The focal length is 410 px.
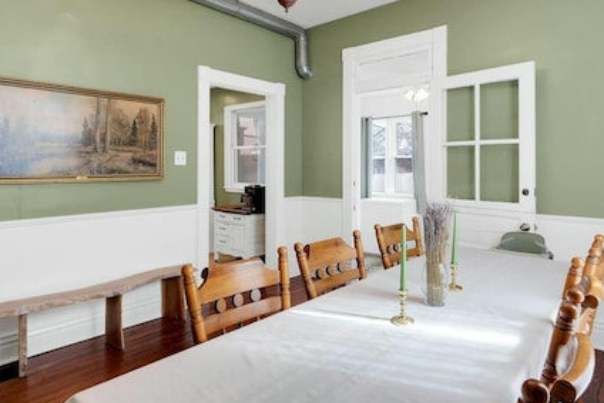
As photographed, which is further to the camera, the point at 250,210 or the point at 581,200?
the point at 250,210

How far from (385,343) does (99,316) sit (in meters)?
2.67

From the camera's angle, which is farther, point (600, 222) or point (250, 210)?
point (250, 210)

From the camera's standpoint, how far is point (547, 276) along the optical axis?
205 centimetres

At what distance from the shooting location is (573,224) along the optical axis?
121 inches

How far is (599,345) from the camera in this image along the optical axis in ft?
10.0

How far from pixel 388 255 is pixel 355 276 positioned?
0.39 metres

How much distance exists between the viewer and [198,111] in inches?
148

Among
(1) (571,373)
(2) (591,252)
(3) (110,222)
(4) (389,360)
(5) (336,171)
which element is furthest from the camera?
(5) (336,171)

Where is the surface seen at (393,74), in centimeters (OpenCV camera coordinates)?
(93, -129, 408)

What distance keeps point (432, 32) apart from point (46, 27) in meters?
3.13

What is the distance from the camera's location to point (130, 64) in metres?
3.27

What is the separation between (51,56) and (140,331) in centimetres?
215

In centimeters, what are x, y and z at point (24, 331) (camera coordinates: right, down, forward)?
(-170, 79, 264)

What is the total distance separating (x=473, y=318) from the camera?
152 centimetres

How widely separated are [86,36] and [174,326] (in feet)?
7.69

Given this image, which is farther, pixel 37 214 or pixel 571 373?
pixel 37 214

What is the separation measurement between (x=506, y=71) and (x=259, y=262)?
8.58 feet

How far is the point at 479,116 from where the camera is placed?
11.1 feet

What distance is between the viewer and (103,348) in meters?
3.06

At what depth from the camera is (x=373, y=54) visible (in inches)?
163

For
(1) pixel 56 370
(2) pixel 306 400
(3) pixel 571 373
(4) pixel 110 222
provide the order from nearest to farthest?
(3) pixel 571 373
(2) pixel 306 400
(1) pixel 56 370
(4) pixel 110 222

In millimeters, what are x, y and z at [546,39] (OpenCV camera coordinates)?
(1899, -1265, 3092)
